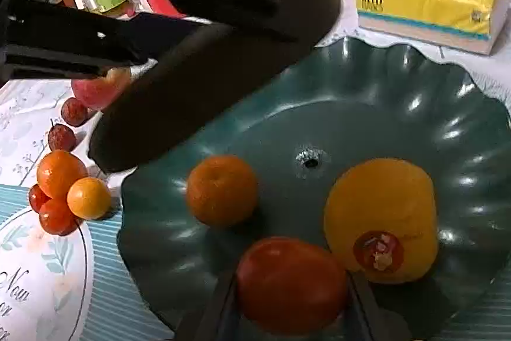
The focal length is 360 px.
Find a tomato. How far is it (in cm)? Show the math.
Location: (291, 282)
Edges: (237, 285), (346, 285)
Apparent size = 346 − 237 = 109 px
Physical size ≈ 3.5 cm
Distance = focal length × physical size / apparent size = 360 × 3.5 / 109 = 11.6 cm
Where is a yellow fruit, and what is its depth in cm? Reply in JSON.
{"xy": [379, 217], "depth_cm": 13.4}
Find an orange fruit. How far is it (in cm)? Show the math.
Location: (223, 184)
Edges: (221, 155), (221, 227)
Apparent size = 227 − 155 = 72 px
Physical size ≈ 3.7 cm
Distance = focal length × physical size / apparent size = 360 × 3.7 / 72 = 18.5 cm
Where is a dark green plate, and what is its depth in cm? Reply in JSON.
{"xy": [356, 102], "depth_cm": 24.6}
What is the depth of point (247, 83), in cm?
11.9
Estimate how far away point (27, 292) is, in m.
0.210
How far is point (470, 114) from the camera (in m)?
0.199
